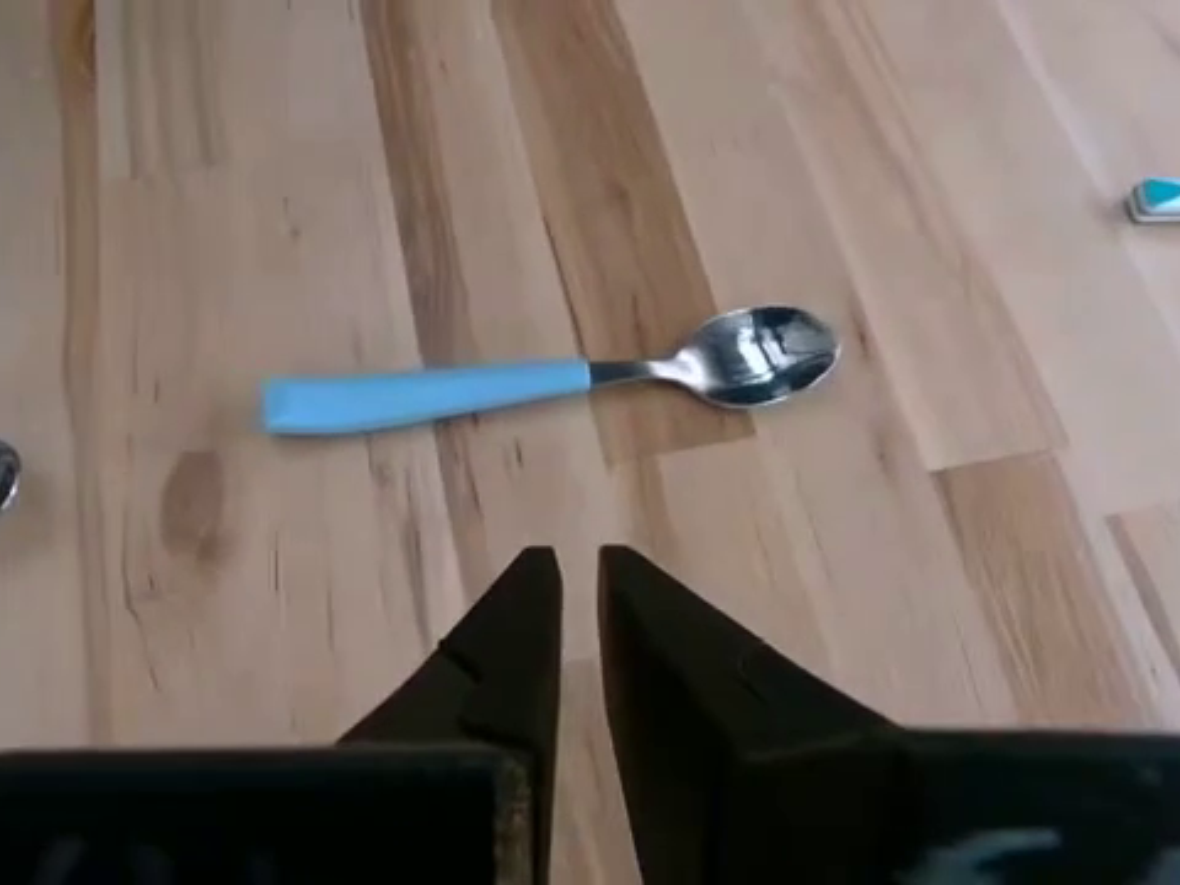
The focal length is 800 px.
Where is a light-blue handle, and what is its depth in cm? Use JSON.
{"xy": [347, 404], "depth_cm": 21.1}
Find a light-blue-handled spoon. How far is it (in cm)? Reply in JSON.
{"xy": [763, 352], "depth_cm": 22.0}
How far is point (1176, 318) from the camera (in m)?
0.238
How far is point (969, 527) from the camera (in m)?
0.213
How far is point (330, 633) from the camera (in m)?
0.198
